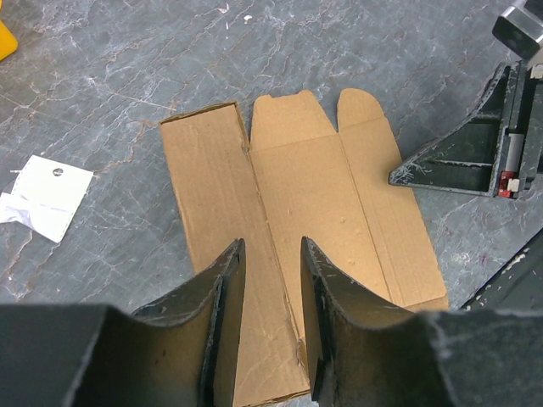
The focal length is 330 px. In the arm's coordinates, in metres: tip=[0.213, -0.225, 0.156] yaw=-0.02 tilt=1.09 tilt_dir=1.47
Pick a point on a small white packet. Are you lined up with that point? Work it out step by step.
Small white packet: at (44, 199)
Going straight down, the gripper lands at: (261, 255)
Gap right in the picture ≈ -0.168 m
Gap up in the picture ≈ 0.050 m
Picture right, in the arm's axes = (cos(yaw), sin(yaw)) = (cos(-0.02), sin(-0.02)) = (1.000, -0.020)
Picture up, in the arm's axes = (-sin(yaw), cos(yaw)) = (0.020, 1.000)
Move = gap right × picture right + gap up × picture up = -0.168 × (1.000, -0.020) + 0.050 × (0.020, 1.000) = (-0.167, 0.053) m
New position = tip + move = (0.213, -0.225) + (-0.167, 0.053) = (0.046, -0.172) m
Distance to move = √((-0.167)² + 0.053²) = 0.175 m
Lined up (within 0.02 m)? 0.175 ≥ 0.02, so no
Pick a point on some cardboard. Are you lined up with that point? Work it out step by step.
Cardboard: at (310, 180)
Going straight down, the gripper lands at: (261, 255)
Gap right in the picture ≈ 0.054 m
Gap up in the picture ≈ 0.075 m
Picture right, in the arm's axes = (cos(yaw), sin(yaw)) = (cos(-0.02), sin(-0.02)) = (1.000, -0.020)
Picture up, in the arm's axes = (-sin(yaw), cos(yaw)) = (0.020, 1.000)
Move = gap right × picture right + gap up × picture up = 0.054 × (1.000, -0.020) + 0.075 × (0.020, 1.000) = (0.056, 0.074) m
New position = tip + move = (0.213, -0.225) + (0.056, 0.074) = (0.269, -0.151) m
Distance to move = √(0.056² + 0.074²) = 0.093 m
Lined up (within 0.02 m)? 0.093 ≥ 0.02, so no
